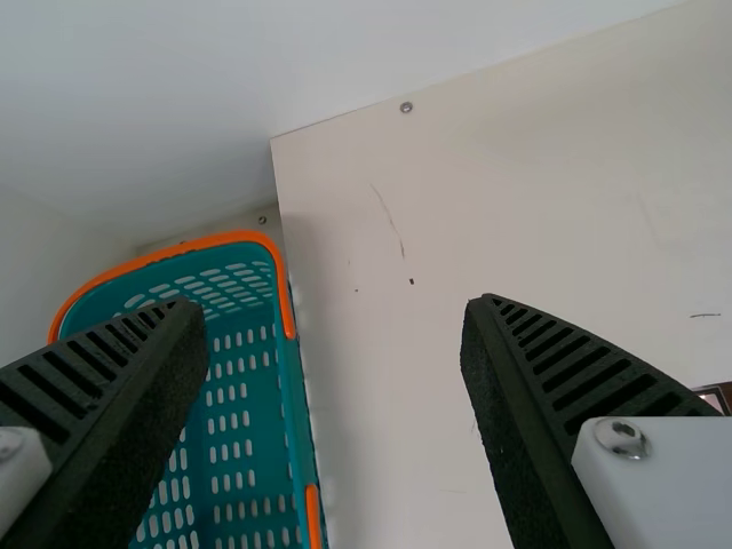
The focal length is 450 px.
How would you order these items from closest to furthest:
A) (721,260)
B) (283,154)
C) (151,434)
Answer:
(151,434) → (721,260) → (283,154)

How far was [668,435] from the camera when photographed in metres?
0.07

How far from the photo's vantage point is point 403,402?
416 mm

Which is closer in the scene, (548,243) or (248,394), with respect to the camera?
(548,243)

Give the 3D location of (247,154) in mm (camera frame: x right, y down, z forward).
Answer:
(-152, -144, 570)

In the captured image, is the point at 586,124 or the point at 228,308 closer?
the point at 586,124

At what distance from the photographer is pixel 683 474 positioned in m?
0.06

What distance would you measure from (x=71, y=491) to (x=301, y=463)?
1.066ft

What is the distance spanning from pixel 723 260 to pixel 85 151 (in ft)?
2.17

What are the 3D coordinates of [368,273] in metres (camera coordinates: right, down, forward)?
(0.003, 0.007, 0.465)

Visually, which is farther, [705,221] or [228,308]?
[228,308]

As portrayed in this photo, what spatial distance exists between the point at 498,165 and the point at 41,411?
0.46 meters

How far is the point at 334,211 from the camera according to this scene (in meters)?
0.50

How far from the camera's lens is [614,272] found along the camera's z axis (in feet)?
1.33

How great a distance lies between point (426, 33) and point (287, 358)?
34.8 centimetres

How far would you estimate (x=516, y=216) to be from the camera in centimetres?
44.6

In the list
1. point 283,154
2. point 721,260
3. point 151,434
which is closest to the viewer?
point 151,434

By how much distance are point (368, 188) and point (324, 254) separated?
9.0 centimetres

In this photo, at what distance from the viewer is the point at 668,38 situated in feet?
1.54

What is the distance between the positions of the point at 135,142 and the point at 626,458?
1.863 ft

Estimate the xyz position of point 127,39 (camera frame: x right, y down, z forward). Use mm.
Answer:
(-213, -204, 395)

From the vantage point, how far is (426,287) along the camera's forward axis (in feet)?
1.46

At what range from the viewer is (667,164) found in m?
0.43
